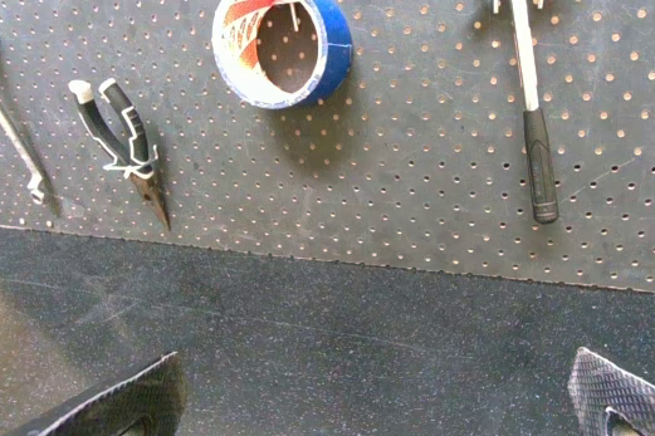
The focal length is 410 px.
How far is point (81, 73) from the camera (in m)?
0.416
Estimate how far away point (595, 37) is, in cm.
27.5
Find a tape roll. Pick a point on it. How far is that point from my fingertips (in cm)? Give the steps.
Where the fingertips would meet: pixel (379, 356), depth ≈ 9.9 cm
Tape roll: pixel (328, 19), depth ≈ 28.9 cm
Ahead = object depth − fingertip depth = 28.9 − 9.9 = 19.0 cm
Right of the fingertips ≈ -3.5 cm
Down from the fingertips ≈ -17.9 cm
Distance = √(ahead² + right² + down²) = √(19.0² + (-3.5)² + (-17.9)²) = 26.3 cm
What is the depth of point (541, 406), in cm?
25.7
